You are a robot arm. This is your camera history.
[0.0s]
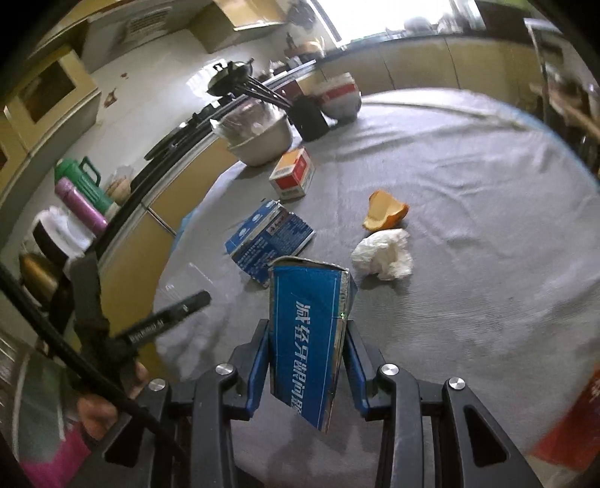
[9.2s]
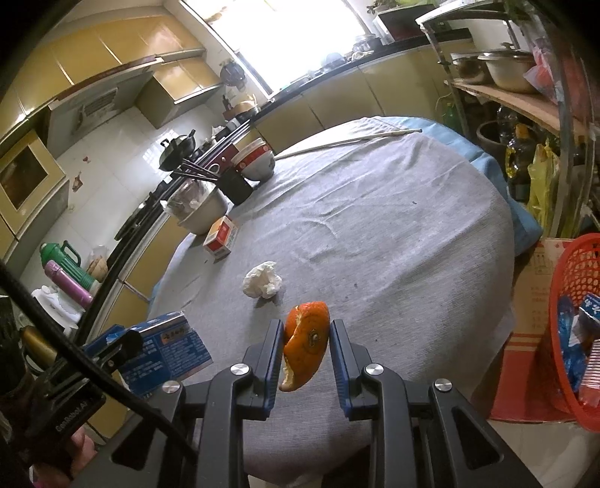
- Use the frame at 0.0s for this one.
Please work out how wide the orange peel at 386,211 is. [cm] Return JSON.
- {"estimate_cm": 3.6}
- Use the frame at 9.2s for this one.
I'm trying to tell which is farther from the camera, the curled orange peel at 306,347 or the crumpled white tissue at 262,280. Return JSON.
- {"estimate": "crumpled white tissue"}
